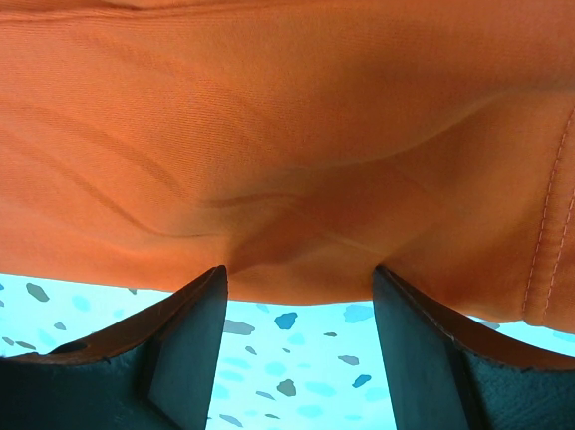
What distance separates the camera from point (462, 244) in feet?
0.414

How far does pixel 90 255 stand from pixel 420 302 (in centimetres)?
14.1

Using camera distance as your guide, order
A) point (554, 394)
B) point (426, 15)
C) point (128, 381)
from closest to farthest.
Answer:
point (554, 394) → point (128, 381) → point (426, 15)

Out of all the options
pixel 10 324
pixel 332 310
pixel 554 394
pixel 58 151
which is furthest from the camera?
pixel 10 324

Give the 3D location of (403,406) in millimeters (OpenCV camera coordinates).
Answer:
(31, 52, 103)

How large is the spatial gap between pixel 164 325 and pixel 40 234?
11.5 centimetres

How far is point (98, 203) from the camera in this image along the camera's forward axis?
0.148 metres

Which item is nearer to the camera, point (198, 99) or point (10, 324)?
point (198, 99)

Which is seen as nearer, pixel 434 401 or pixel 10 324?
pixel 434 401

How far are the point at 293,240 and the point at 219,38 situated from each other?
0.070 meters

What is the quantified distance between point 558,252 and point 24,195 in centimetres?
19.2

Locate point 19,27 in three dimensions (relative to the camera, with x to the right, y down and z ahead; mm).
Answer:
(-73, -51, 110)

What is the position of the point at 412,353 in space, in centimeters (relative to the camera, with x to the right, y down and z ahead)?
(3.1, 3.5, 9.5)

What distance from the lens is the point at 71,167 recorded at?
5.68 inches

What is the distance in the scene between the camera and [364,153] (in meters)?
0.113

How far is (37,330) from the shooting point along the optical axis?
0.800ft

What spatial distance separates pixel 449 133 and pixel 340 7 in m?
0.044

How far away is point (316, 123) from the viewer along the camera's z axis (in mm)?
110

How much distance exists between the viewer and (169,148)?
124 millimetres

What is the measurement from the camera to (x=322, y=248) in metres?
0.140

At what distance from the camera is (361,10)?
3.51 inches
